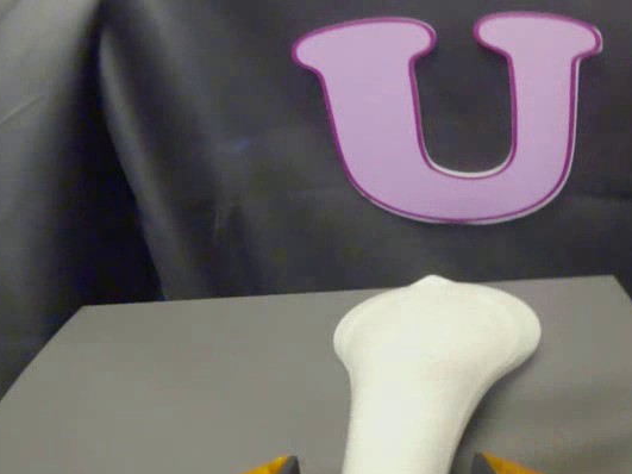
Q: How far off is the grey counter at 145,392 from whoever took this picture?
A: 0.251 metres
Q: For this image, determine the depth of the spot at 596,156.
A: 0.364 metres
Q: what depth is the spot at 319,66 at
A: 0.412 metres
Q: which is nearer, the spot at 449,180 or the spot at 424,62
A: the spot at 424,62
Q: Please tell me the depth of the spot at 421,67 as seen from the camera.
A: 0.383 metres
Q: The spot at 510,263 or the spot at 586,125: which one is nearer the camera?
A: the spot at 586,125
